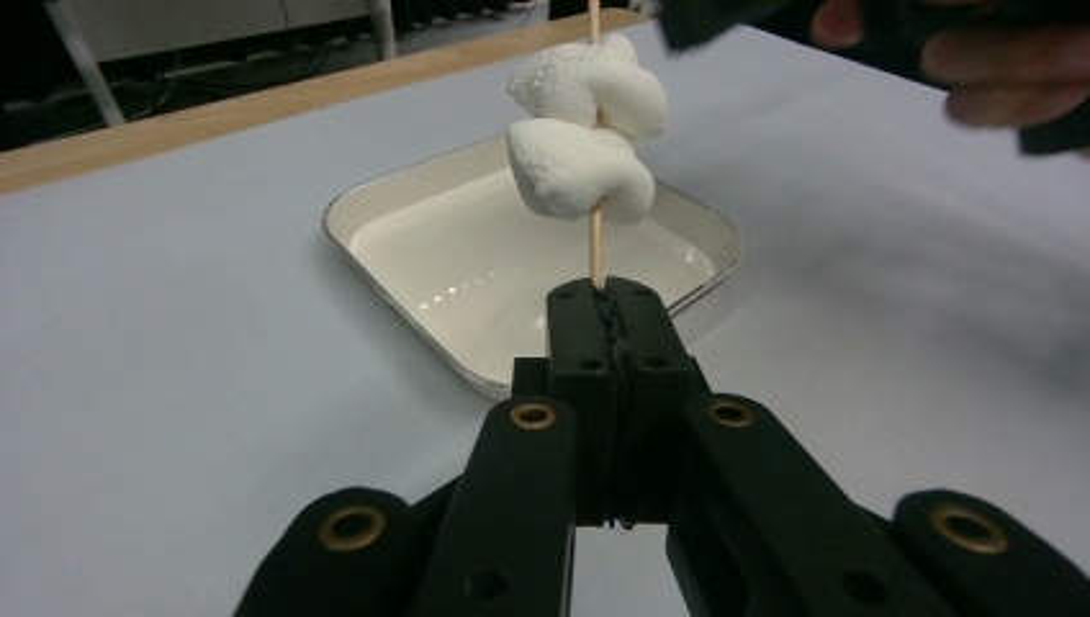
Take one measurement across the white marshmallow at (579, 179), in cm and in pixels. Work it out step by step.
Physical span ≈ 2.1 cm
Endpoints: (577, 216), (583, 126)
Span in pixels = √((583 − 577)² + (216 − 126)²) = 90 px
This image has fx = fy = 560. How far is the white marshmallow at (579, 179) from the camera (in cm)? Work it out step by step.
Distance from the camera = focal length × physical span / span in pixels = 560 × 2.1 / 90 = 13.1 cm
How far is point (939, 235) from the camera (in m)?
0.296
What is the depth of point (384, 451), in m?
0.188
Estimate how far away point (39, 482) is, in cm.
17.4
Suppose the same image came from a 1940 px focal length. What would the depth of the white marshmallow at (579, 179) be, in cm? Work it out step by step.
Distance from the camera = focal length × physical span / span in pixels = 1940 × 2.1 / 90 = 45.3 cm
